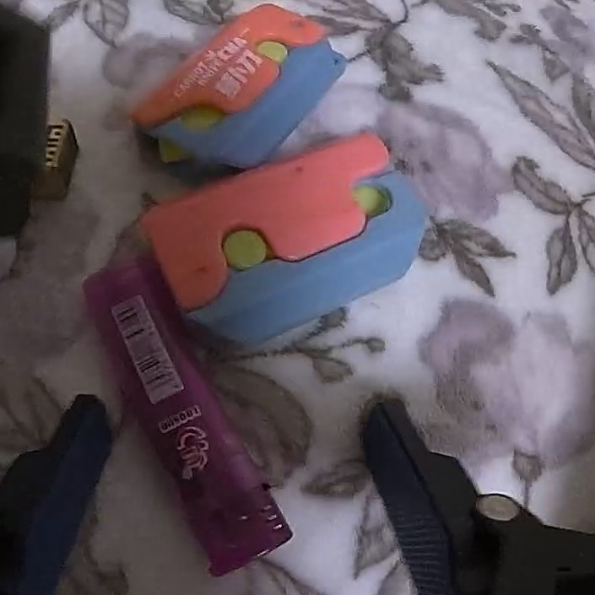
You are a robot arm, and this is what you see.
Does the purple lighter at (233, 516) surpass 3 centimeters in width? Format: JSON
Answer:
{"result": false}
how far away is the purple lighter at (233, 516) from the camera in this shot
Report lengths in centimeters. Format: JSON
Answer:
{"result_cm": 10.2}
